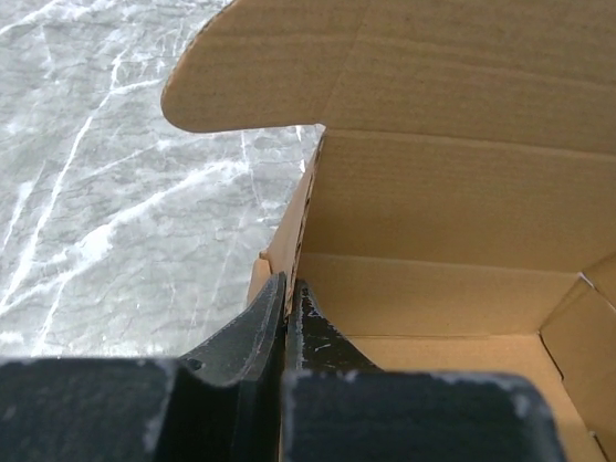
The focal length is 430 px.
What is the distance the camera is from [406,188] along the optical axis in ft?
0.52

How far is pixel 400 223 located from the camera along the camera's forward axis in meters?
0.18

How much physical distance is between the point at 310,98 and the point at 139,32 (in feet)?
0.70

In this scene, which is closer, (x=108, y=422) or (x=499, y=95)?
(x=108, y=422)

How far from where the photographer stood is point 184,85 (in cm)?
9.9

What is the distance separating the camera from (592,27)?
0.352ft

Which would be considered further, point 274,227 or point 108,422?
point 274,227

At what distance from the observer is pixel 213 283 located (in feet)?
0.72

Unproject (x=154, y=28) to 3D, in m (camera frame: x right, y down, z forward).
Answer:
(-0.099, -0.131, 0.279)

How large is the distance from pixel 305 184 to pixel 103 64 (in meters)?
0.19

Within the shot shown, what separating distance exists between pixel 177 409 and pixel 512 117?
0.13 meters

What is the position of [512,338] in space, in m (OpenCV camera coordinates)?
(0.118, 0.062, 0.247)

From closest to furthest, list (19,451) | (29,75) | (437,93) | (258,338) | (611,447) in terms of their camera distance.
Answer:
(19,451), (258,338), (437,93), (611,447), (29,75)

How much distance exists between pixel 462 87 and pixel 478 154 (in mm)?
33

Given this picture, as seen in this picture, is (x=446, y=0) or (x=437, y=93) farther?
(x=437, y=93)

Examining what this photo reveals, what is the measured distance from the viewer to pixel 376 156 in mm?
140

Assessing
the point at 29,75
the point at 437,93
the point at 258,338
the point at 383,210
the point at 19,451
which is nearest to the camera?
the point at 19,451

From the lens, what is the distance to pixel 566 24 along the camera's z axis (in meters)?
0.11

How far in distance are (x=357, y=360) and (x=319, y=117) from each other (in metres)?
0.07

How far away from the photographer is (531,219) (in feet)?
0.59

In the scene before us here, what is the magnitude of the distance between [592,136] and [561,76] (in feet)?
0.11

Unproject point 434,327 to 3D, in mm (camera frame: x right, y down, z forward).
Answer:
(68, 53, 234)

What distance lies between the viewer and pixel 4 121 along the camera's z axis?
0.23 meters
